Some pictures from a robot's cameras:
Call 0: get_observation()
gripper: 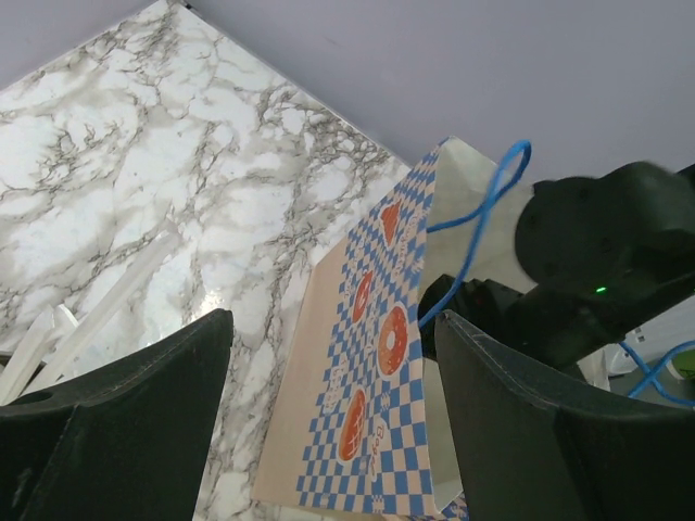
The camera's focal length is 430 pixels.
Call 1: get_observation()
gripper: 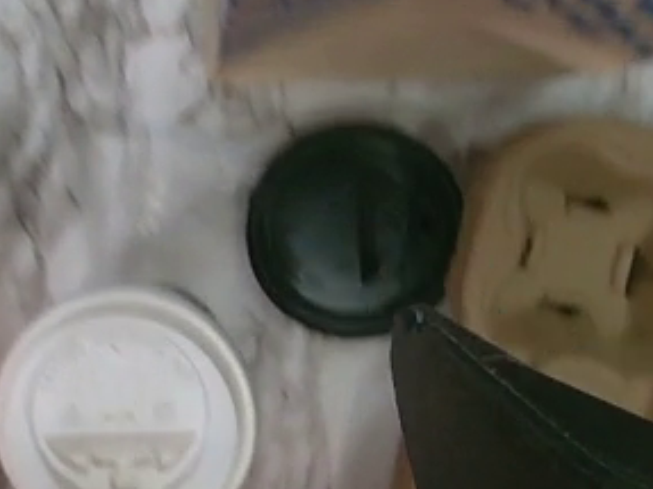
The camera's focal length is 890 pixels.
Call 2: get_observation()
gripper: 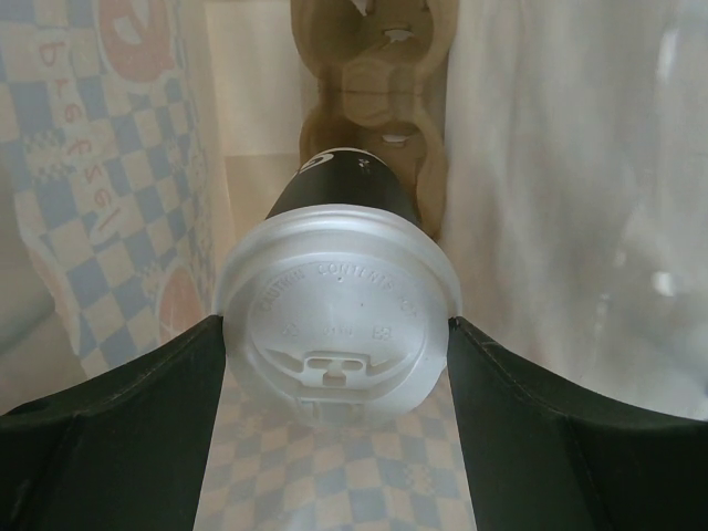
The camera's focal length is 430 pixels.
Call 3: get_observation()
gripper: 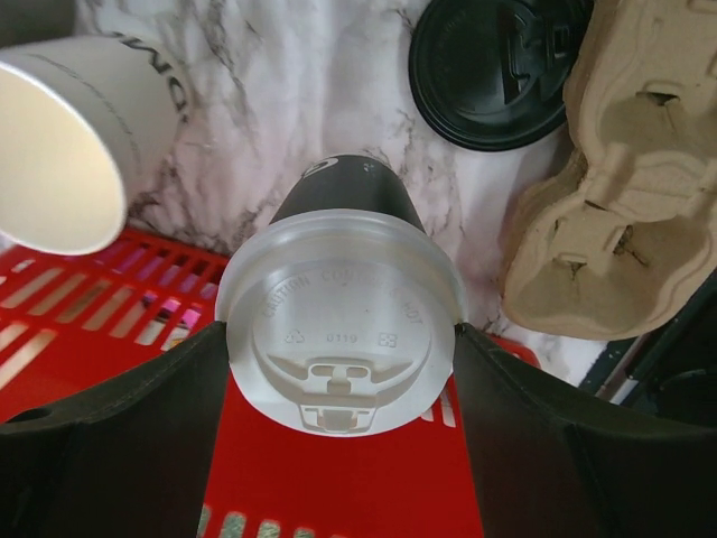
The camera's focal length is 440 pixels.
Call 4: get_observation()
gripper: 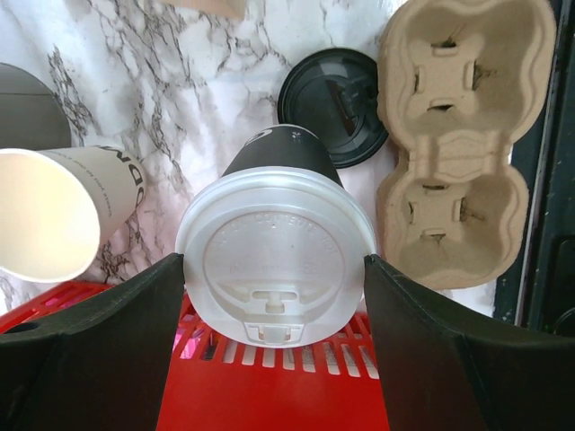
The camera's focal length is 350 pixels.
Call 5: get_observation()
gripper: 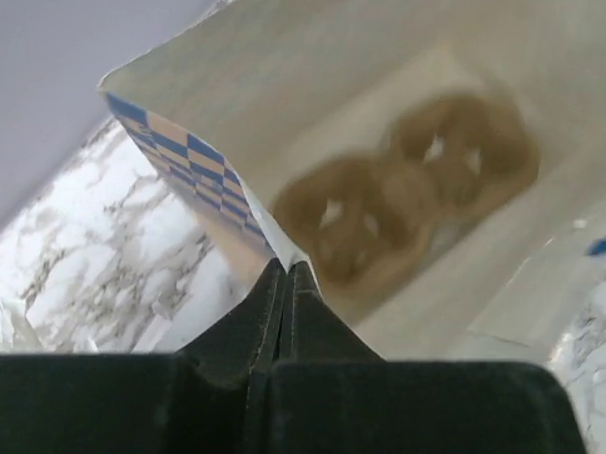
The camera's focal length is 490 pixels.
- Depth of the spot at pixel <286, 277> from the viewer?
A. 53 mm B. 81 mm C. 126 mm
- C.
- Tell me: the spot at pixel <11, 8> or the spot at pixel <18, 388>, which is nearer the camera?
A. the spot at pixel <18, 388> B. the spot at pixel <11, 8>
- A.
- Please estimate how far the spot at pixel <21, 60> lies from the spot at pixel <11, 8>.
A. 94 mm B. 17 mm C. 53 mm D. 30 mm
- C.
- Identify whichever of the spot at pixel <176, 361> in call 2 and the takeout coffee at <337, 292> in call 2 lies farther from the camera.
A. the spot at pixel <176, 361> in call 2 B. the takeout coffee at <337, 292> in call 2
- B.
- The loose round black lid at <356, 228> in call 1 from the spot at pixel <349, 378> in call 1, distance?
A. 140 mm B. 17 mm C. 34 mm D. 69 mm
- D.
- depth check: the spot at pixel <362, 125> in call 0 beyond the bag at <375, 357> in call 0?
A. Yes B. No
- A.
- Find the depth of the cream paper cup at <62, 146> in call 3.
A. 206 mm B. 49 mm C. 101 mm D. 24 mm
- A.
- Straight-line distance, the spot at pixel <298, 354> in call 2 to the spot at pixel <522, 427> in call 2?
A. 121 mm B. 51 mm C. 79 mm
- C.
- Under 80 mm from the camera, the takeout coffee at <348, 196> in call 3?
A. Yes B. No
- B.
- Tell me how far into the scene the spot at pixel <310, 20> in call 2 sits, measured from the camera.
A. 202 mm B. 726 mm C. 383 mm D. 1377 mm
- A.
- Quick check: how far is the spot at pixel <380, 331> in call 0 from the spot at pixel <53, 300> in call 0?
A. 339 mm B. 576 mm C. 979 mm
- A.
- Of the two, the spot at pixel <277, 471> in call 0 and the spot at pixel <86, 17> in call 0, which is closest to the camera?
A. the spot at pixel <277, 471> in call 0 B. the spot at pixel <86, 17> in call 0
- A.
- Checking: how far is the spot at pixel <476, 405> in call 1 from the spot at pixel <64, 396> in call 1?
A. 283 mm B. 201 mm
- B.
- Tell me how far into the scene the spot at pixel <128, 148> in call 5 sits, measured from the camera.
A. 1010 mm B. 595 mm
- B.
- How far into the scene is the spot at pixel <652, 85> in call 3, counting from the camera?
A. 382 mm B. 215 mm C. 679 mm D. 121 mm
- B.
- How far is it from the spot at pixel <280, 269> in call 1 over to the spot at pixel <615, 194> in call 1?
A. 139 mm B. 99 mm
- A.
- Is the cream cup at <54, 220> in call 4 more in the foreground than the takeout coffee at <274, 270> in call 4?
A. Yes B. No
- B.
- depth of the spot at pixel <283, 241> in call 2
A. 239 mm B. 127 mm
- B.
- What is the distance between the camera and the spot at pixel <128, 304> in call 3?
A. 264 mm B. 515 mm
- A.
